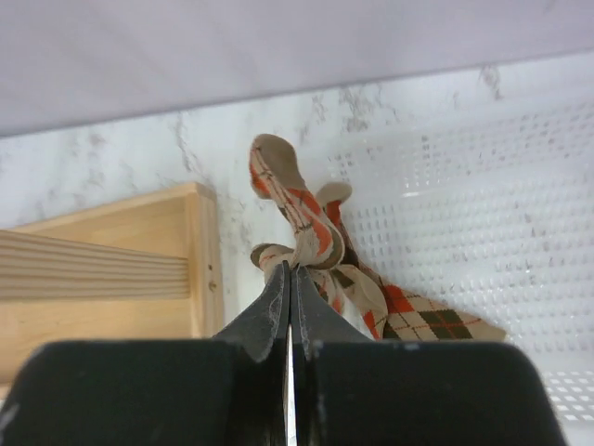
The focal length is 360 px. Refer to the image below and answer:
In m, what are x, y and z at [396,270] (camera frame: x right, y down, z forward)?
(0.114, 0.053, 0.406)

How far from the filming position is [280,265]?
0.144 m

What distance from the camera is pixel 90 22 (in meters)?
0.389

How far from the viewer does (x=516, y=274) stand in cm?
37.0

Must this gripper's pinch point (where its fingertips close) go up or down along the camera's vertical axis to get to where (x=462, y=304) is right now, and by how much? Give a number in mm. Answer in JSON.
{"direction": "down", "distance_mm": 63}

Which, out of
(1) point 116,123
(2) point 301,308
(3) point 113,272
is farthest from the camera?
(1) point 116,123

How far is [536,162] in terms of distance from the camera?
384 millimetres

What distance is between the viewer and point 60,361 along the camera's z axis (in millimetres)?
34

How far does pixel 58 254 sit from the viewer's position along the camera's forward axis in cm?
26.8

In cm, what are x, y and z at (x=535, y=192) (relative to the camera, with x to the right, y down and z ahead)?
(25.5, -3.3, 38.0)

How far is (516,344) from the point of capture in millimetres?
356

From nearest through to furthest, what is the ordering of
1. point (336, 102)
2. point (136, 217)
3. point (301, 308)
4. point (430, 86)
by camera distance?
point (301, 308), point (430, 86), point (336, 102), point (136, 217)

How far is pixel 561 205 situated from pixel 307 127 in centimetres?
30.1

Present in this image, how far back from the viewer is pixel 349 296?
15.85 inches

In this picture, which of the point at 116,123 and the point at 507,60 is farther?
the point at 116,123

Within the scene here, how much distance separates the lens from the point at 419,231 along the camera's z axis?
40.8 centimetres

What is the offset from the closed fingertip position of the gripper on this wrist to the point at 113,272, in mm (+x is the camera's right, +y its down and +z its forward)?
(-159, 22, 170)

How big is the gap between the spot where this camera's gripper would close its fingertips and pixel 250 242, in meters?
0.326

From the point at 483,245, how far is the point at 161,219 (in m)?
0.410

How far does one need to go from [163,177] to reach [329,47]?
0.296 m

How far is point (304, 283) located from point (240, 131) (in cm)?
42.5

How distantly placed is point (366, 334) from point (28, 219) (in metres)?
0.580

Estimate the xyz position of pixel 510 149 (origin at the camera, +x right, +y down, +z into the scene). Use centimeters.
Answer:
(23.7, -8.2, 39.5)

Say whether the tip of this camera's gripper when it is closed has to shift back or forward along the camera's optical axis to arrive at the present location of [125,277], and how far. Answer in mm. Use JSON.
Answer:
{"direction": "forward", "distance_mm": 183}

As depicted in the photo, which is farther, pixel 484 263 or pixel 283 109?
pixel 283 109

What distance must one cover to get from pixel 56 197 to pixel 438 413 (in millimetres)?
700

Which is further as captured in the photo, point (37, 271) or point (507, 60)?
point (507, 60)
